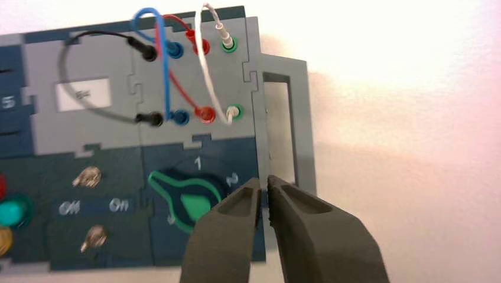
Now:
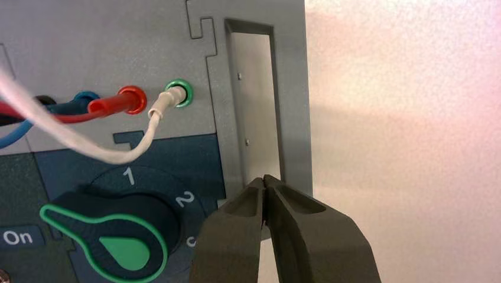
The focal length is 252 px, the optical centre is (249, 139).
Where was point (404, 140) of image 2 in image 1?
[388, 161]
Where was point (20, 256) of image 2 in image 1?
[117, 220]
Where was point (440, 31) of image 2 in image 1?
[403, 85]
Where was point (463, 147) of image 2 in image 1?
[435, 168]
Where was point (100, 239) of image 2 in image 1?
[181, 196]
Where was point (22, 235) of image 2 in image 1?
[121, 204]
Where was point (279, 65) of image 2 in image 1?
[293, 97]
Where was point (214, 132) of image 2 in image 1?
[254, 136]
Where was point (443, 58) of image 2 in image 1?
[409, 102]
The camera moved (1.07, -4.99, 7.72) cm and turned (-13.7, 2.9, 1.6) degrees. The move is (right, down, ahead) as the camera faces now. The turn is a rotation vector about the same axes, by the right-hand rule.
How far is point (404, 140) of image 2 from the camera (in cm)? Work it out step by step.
Same point in image 1: (388, 161)
Lens distortion: small
With the camera's turn undone = (388, 161) rotated by (13.7, -2.9, -1.6) degrees = (373, 97)
Shift in y = 97 − 140 = -43 px
Pixels from centre = 97 − 139 = -42 px
Depth = (focal length × move down − pixels from centre × move ahead) / shift = (252 × (-4.99) − (-42) × 7.72) / (-43) = (-1257.48 − (-324.24)) / (-43) = -933.24 / (-43) = 21.7 cm
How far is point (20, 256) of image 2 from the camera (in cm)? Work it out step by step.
Same point in image 1: (117, 220)
Lens distortion: small
With the camera's turn undone = (117, 220) rotated by (13.7, -2.9, -1.6) degrees = (109, 162)
Shift in y = 162 − 256 = -94 px
Pixels from centre = 162 − 139 = 23 px
Depth = (focal length × move down − pixels from centre × move ahead) / shift = (252 × (-4.99) − 23 × 7.72) / (-94) = (-1257.48 − 177.56) / (-94) = -1435.04 / (-94) = 15.3 cm
